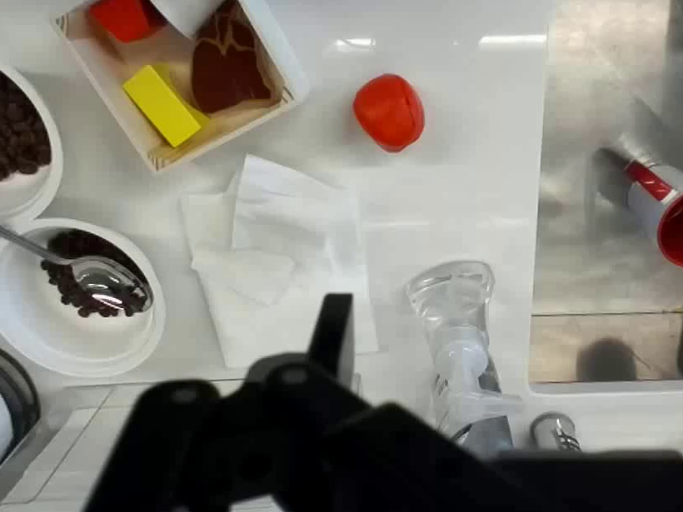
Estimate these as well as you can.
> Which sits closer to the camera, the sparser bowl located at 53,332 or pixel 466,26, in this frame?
Pixel 466,26
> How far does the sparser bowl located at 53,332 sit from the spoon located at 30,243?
105 millimeters
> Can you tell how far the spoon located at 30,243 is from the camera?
532 millimeters
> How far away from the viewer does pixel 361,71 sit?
497 millimeters
